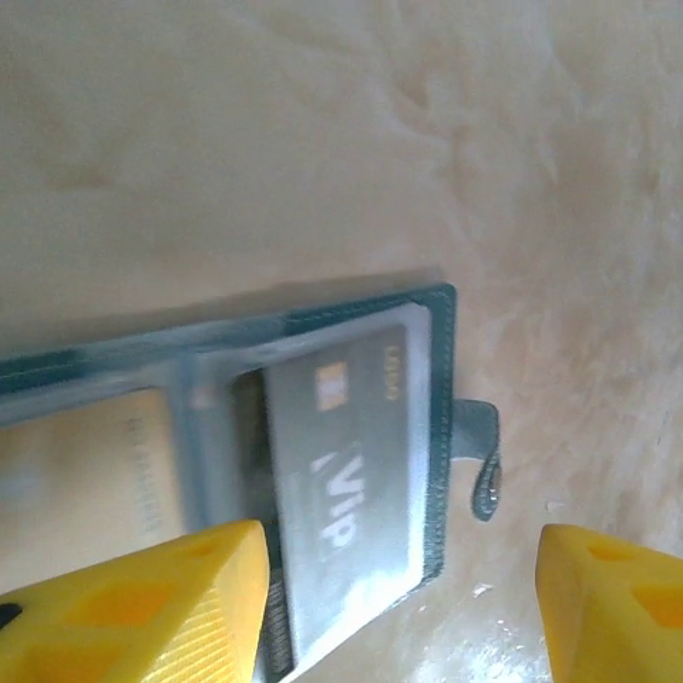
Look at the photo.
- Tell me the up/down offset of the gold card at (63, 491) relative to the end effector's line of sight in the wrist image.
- Jog 0.5 cm up.
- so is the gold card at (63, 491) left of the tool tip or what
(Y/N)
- Y
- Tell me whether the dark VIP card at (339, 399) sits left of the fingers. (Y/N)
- Y
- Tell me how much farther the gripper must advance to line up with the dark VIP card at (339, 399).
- 4.8 cm more.
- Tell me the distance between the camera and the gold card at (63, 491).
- It's roughly 9.9 cm from the lens.
